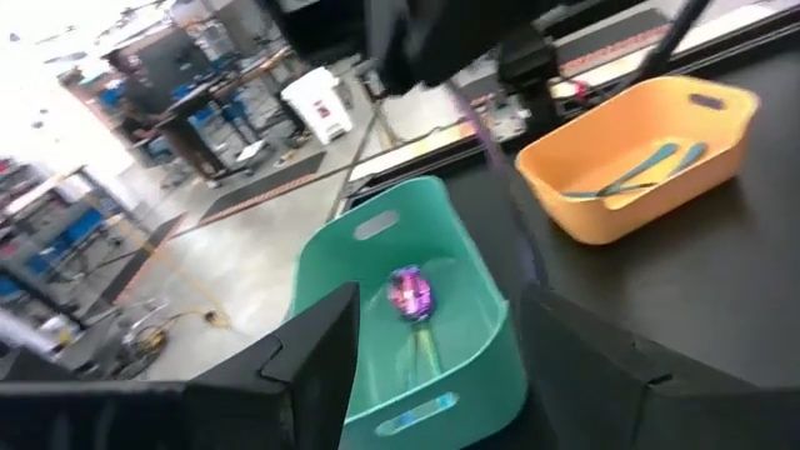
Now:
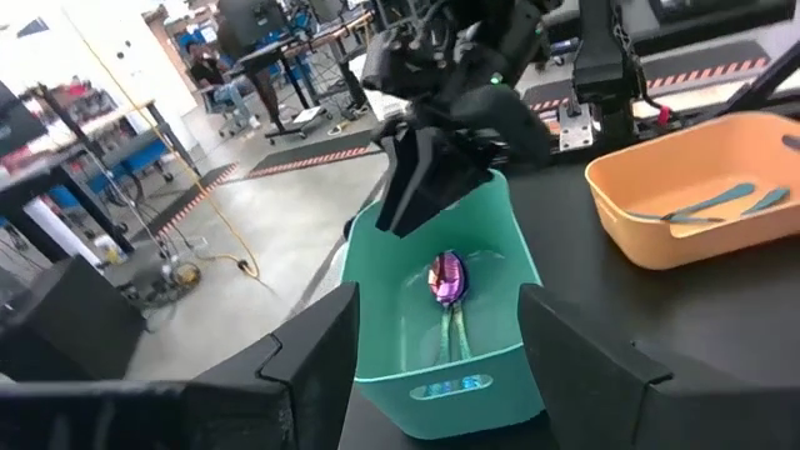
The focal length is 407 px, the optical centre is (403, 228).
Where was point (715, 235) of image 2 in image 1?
[648, 200]
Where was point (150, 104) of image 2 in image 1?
[81, 169]
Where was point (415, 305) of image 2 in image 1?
[381, 328]
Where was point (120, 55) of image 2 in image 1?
[38, 125]
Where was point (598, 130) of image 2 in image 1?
[525, 118]
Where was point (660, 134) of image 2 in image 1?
[583, 110]
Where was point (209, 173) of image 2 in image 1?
[158, 228]
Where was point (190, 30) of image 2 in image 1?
[112, 86]
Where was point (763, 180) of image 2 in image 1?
[682, 138]
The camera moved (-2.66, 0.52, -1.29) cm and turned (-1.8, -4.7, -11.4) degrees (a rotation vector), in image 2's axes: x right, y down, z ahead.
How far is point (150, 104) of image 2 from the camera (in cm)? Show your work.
Match in image 1: (81, 169)
Lens distortion: small
With the camera's turn undone = (81, 169) rotated by (1.8, 4.7, 11.4) degrees = (148, 103)
Parallax in x = 148 - 150 = -2 px, too small to triangulate
Estimated depth ~ 435.3 cm
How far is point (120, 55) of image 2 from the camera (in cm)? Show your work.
Match in image 1: (38, 125)
Lens distortion: small
With the camera's turn undone = (38, 125) rotated by (1.8, 4.7, 11.4) degrees = (117, 55)
Parallax in x = 117 - 120 = -3 px, too small to triangulate
Estimated depth ~ 449.7 cm
